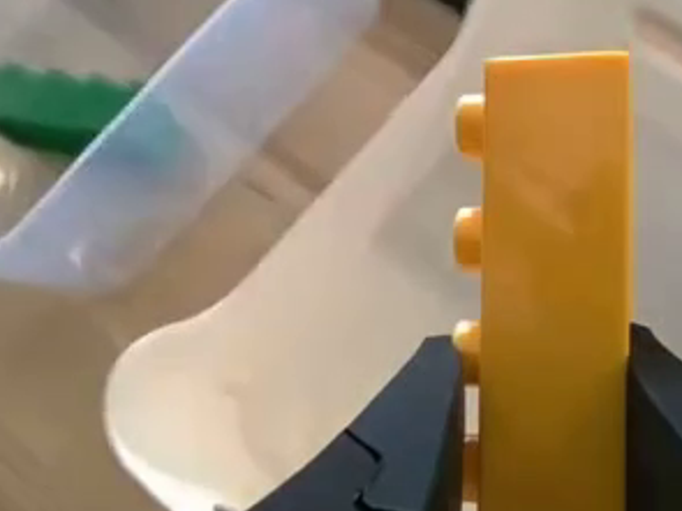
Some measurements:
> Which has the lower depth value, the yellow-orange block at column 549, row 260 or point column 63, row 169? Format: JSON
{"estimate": "yellow-orange block at column 549, row 260"}
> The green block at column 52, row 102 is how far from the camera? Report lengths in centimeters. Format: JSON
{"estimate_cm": 28.5}
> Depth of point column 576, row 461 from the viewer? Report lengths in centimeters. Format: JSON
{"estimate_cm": 8.9}
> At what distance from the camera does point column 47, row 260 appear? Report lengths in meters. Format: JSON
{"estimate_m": 0.244}
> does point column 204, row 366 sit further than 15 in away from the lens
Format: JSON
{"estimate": false}
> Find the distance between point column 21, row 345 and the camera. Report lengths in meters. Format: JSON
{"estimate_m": 0.298}
